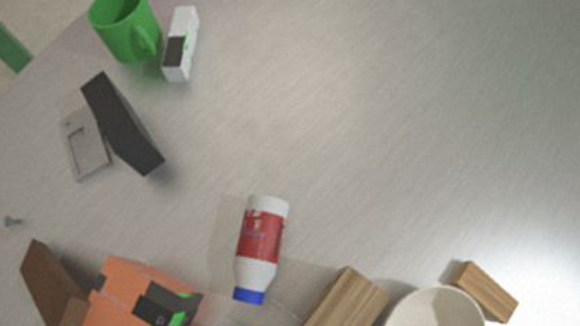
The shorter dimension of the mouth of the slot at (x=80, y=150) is 2.5 cm.
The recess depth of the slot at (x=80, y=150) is 0.5 cm.
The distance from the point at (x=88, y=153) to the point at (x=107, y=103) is 9.8 cm.
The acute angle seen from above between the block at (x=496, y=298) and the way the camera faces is 51°.
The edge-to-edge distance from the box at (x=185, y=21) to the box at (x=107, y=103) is 5.6 cm.
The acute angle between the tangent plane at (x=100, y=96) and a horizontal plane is 0°.
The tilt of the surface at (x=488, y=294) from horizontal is 0°.
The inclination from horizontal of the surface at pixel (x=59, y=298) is 33°.
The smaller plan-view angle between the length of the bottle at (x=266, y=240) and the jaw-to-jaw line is 80°.
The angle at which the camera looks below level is 71°.
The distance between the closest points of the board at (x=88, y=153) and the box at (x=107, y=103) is 1.5 cm.
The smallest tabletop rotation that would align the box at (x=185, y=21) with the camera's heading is 3°.
